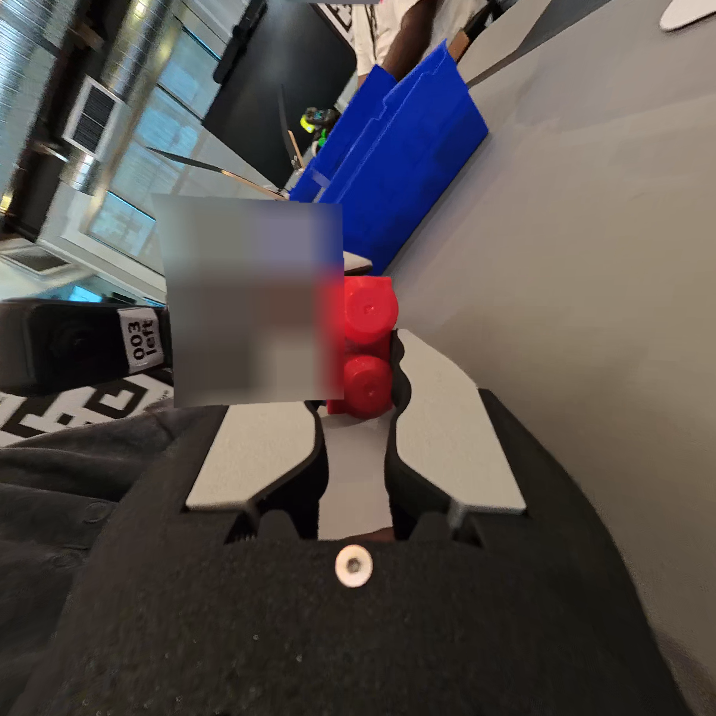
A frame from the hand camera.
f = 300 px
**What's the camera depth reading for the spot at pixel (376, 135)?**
The camera is separated from the spot at pixel (376, 135) by 500 mm.

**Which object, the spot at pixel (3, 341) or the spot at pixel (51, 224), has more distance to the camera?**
Between the spot at pixel (3, 341) and the spot at pixel (51, 224), the one lying at greater depth is the spot at pixel (51, 224).

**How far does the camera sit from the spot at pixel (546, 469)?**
The spot at pixel (546, 469) lies at roughly 69 mm from the camera.

